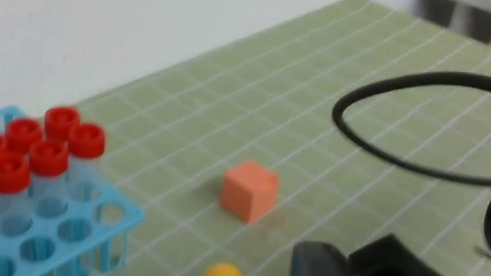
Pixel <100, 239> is 4.9 centimetres above the table.
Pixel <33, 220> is 4.9 centimetres above the table.
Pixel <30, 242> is 4.4 centimetres above the table.
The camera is 39.2 centimetres above the table.
